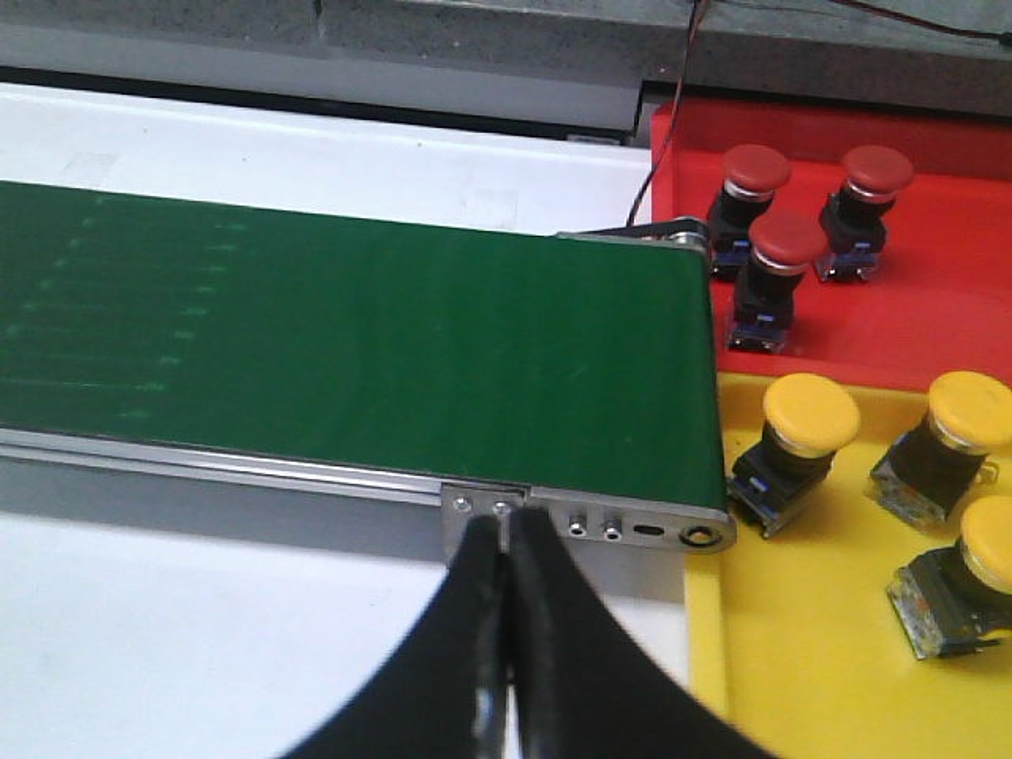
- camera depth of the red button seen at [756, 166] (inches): 16.7
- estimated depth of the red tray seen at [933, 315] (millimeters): 459
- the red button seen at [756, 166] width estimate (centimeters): 3.5
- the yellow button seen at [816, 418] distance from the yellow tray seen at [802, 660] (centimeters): 10.2
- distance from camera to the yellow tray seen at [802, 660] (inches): 12.8
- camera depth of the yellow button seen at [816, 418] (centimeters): 31.2
